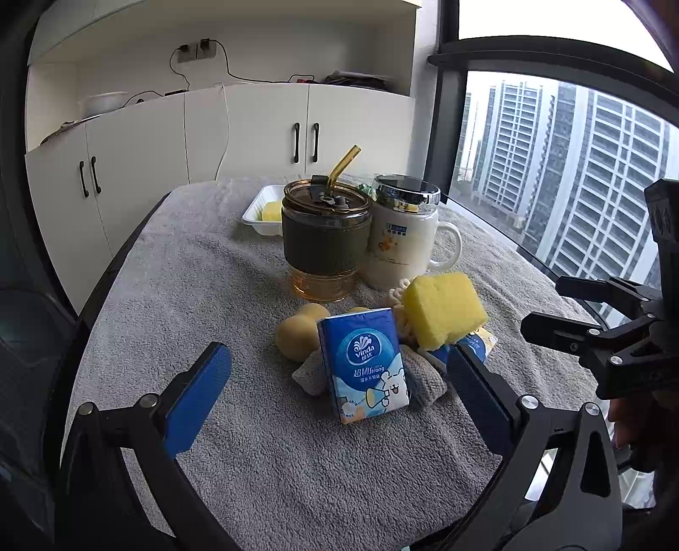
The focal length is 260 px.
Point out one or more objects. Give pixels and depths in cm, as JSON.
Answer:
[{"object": "yellow sponge", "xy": [271, 210], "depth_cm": 40.6}, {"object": "grey knitted cloth", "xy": [422, 375], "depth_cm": 17.8}, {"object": "tan rounded sponge", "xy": [300, 330], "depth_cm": 19.6}, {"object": "white lidded mug", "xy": [403, 235], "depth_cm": 25.7}, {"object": "straw", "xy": [342, 167], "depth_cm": 23.2}, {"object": "grey towel", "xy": [191, 296], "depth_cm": 26.2}]

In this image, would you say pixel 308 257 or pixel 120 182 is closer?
pixel 308 257

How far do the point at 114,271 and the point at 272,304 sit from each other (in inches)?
10.64

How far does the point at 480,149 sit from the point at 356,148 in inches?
37.36

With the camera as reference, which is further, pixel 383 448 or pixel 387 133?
pixel 387 133

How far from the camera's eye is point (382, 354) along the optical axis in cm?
17.0

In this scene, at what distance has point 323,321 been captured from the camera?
0.563 feet

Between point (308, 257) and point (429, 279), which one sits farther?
point (308, 257)

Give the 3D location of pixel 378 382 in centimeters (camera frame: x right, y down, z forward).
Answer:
(2.8, 7.5, 16.2)

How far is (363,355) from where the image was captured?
166 millimetres

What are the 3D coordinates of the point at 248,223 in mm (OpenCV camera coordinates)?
(-127, -69, 357)

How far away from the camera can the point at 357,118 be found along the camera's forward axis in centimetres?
75.0

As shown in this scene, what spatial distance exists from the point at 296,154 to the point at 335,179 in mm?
606

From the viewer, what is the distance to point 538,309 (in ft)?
0.929

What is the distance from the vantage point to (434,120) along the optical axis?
77.4 centimetres

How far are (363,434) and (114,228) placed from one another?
3.225 ft

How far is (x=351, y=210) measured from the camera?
21.9 centimetres

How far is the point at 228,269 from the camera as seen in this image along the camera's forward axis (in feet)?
1.032
